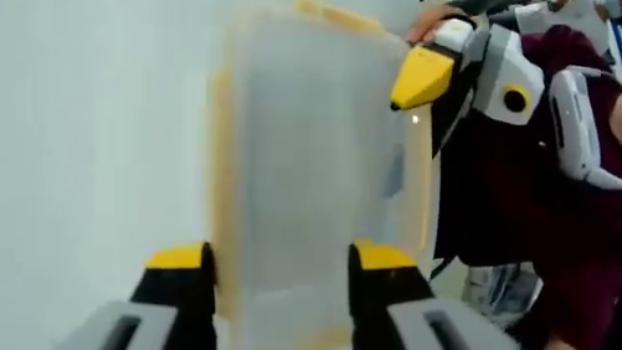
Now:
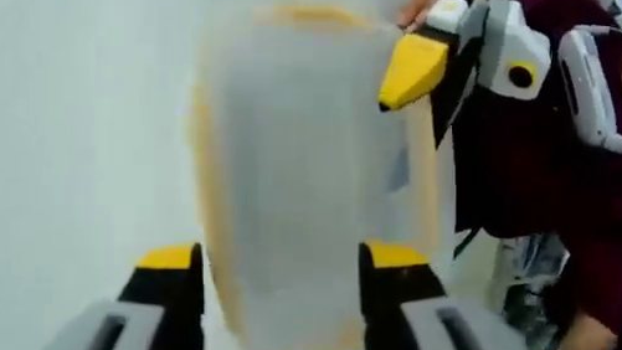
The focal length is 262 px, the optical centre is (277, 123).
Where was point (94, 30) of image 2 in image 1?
[118, 3]
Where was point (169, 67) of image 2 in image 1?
[189, 50]
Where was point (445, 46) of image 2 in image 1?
[451, 61]
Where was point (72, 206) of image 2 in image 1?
[68, 179]
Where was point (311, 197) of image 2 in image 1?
[311, 194]
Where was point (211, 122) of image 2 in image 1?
[225, 109]
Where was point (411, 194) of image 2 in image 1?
[403, 202]
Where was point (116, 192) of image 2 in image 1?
[118, 169]
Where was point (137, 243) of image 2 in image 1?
[133, 225]
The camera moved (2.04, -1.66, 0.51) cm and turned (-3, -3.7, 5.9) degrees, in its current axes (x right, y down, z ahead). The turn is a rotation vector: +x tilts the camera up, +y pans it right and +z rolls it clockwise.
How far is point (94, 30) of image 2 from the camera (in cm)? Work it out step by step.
Same point in image 1: (118, 3)
Lens distortion: too large to triangulate
Depth ≈ 16.2 cm
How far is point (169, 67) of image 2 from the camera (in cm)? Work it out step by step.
Same point in image 1: (189, 50)
Lens distortion: too large to triangulate
Depth ≈ 18.0 cm
